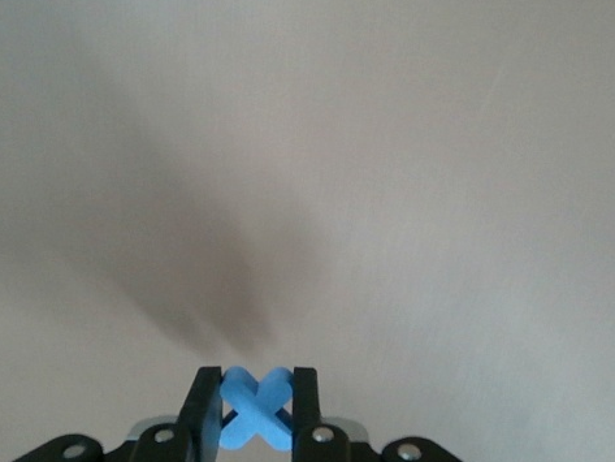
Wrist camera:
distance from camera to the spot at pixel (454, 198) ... 19 cm
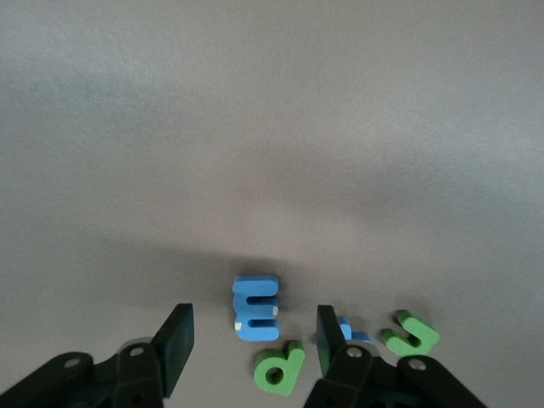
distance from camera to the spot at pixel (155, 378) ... 9 cm
